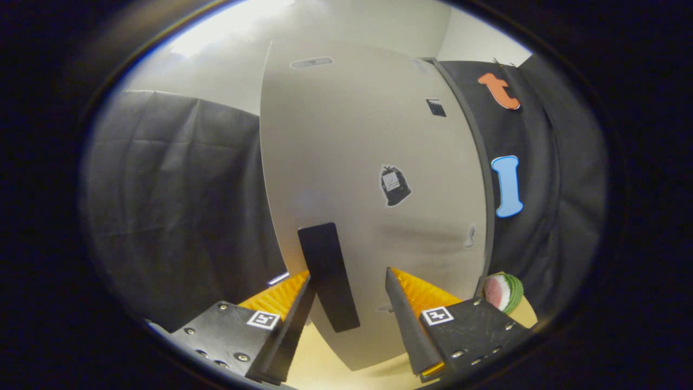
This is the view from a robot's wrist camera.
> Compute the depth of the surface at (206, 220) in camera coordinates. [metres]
0.562 m
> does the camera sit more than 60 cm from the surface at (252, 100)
Yes
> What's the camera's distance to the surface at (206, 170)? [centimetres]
56.5 cm
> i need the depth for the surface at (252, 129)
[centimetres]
84.8 cm
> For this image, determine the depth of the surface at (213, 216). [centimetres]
59.3 cm
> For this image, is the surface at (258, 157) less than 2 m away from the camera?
Yes
